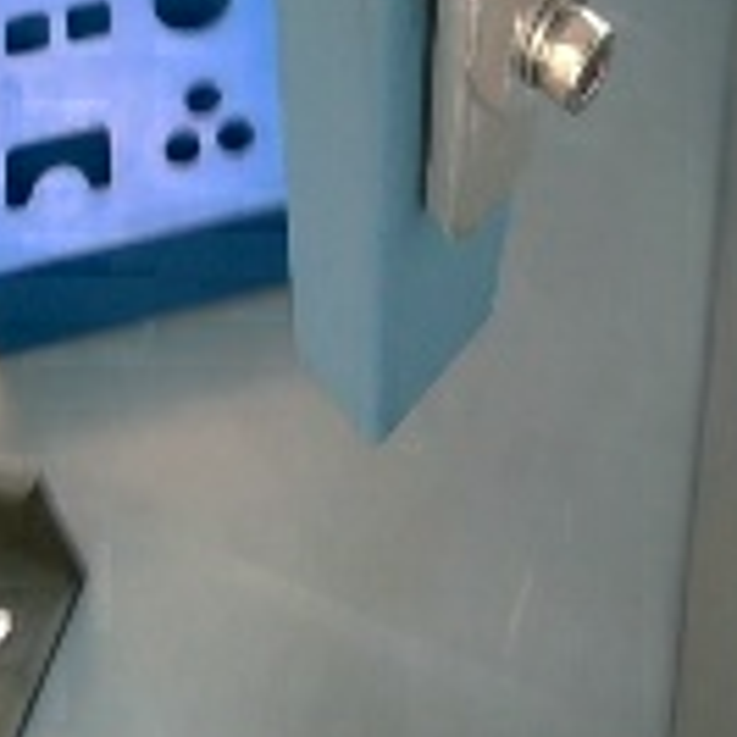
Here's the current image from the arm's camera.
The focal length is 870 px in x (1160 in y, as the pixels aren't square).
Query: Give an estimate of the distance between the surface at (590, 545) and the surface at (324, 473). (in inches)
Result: 4.9 in
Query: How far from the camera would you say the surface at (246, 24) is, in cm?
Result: 45.5 cm
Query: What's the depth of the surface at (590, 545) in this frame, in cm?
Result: 39.8 cm
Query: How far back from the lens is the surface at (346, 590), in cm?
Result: 38.7 cm
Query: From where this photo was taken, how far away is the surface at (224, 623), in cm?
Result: 38.0 cm
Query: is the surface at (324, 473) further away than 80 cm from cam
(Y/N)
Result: N
